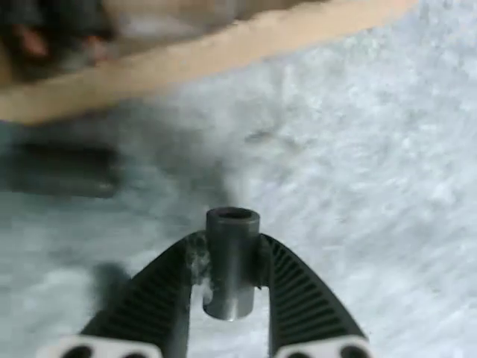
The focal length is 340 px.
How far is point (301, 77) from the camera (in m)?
0.14
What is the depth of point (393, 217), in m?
0.15
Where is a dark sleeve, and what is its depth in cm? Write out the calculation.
Position in the image: (232, 280)
Opposite edges: (230, 321), (235, 207)
Apparent size = sqrt((235 - 230)^2 + (321 - 207)^2) = 114 px
True size ≈ 3.9 cm
Depth = focal length * true size / apparent size = 340 * 3.9 / 114 = 11.6 cm
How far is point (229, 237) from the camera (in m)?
0.11
